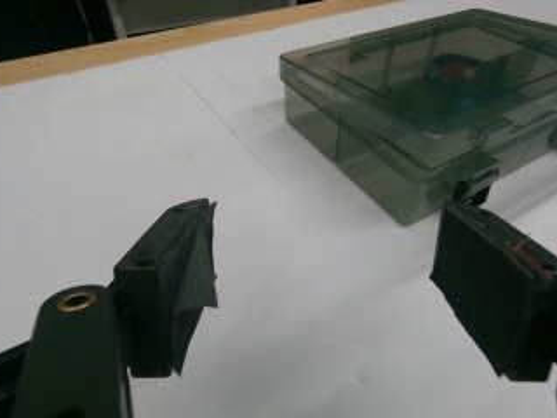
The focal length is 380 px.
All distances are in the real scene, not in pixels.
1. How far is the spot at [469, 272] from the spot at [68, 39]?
170 cm
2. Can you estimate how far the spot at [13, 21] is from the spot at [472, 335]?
169 cm
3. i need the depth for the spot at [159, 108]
29 cm
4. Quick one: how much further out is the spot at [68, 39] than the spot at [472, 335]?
133 cm
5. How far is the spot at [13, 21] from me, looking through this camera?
131 cm
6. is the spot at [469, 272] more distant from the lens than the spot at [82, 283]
nope
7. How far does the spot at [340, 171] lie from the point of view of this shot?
24 cm
